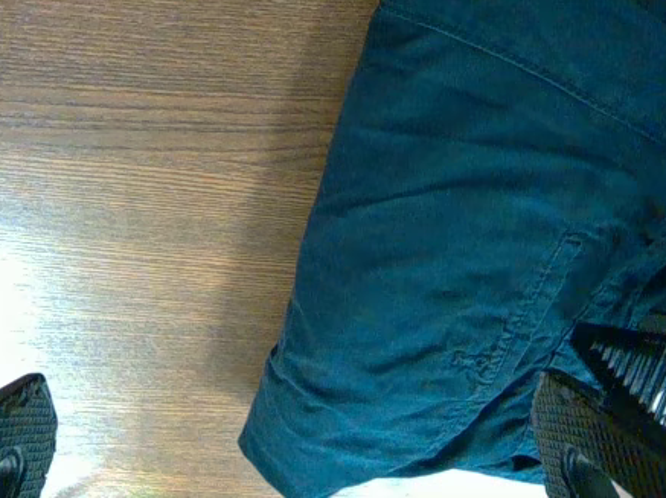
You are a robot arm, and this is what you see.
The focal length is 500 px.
Input: How far should the hand move laterally to line up with the navy shorts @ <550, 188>, in cm? Round it.
Output: right by 13
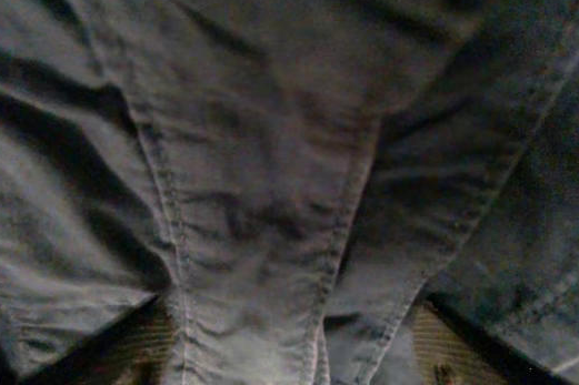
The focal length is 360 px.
Input: How far should the hand move laterally to line up with the grey garment @ <245, 144>, in cm? Round it.
Output: left by 1
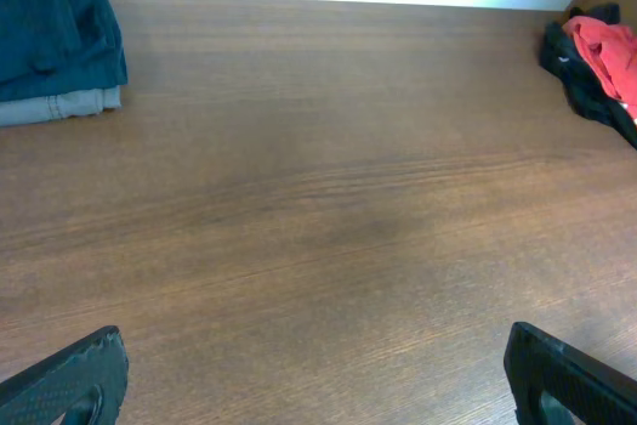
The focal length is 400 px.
Input: How far should the hand move laterally to line up with the cloth @ <24, 43>, in cm? Round it.
Output: left by 29
